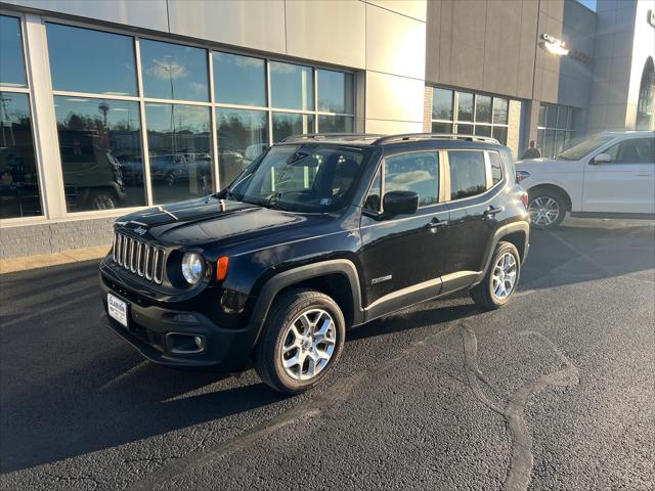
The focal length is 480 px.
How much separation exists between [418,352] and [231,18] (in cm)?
793

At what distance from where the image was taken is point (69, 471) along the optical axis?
2.68 meters

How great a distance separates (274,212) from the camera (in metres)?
3.86

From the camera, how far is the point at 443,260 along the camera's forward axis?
447 cm

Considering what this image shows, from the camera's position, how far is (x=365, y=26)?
1208 cm

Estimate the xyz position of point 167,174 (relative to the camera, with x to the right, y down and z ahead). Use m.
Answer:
(-3.09, -1.37, 9.30)

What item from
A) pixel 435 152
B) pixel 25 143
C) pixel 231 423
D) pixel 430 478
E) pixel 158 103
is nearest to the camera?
pixel 430 478

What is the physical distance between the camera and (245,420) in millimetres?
3182

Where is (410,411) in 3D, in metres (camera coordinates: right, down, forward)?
(0.57, 1.14, 3.30)

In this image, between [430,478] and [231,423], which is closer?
[430,478]

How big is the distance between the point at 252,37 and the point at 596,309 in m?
8.03

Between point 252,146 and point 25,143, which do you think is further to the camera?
point 252,146

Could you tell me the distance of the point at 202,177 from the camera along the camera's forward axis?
32.6 feet

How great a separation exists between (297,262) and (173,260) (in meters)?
0.82

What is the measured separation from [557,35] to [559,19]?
2.08ft

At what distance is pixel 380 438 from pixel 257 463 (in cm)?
77

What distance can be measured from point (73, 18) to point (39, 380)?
635 cm

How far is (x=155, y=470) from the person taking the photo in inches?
106

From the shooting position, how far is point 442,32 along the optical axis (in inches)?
573

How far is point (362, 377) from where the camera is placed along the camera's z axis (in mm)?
3748

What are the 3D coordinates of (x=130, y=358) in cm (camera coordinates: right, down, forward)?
(-165, 95, 403)

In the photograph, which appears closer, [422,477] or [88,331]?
[422,477]

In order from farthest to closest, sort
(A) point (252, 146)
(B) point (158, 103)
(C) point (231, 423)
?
(A) point (252, 146) > (B) point (158, 103) > (C) point (231, 423)
